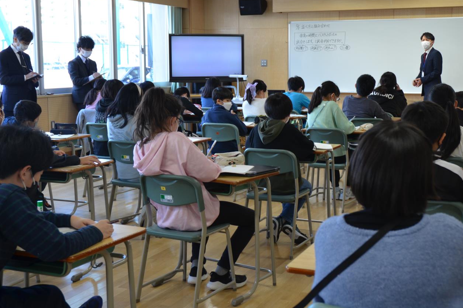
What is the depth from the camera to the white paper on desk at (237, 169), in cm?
301.8
